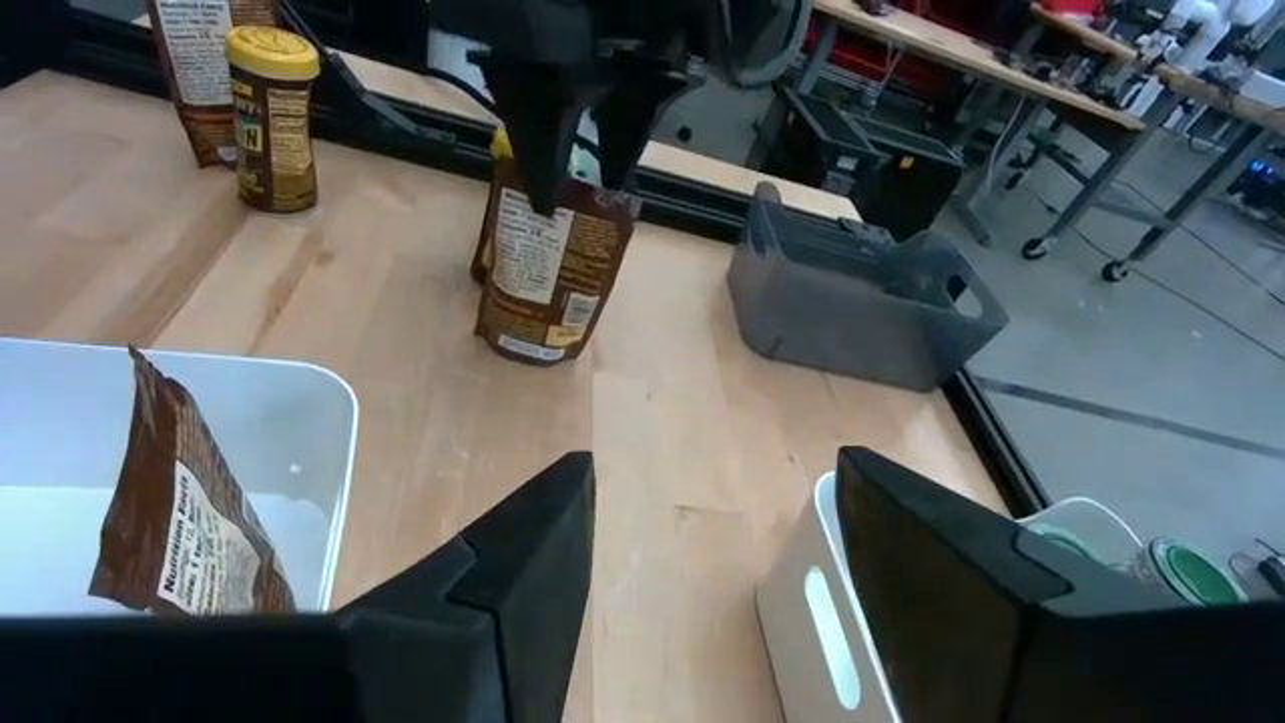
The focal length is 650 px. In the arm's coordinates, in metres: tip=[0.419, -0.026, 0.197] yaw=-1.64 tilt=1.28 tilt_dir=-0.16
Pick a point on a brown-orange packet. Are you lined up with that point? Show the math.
Brown-orange packet: pixel (553, 272)
Going straight down, the gripper lands: below the image
Gap right in the image ~ -0.031 m
Gap up in the image ~ 0.249 m
Image right, in the arm's axes = (cos(yaw), sin(yaw)) = (cos(-1.64), sin(-1.64)) = (-0.069, -0.998)
Image up, in the arm's axes = (-sin(yaw), cos(yaw)) = (0.998, -0.069)
Move = gap right * image right + gap up * image up = -0.031 * (-0.069, -0.998) + 0.249 * (0.998, -0.069) = (0.251, 0.014) m
Target = tip + move = (0.419, -0.026) + (0.251, 0.014) = (0.670, -0.012) m
Length of the move = sqrt(0.251**2 + 0.014**2) = 0.251 m
Lined up (within 0.02 m)? 0.251 >= 0.02, so no
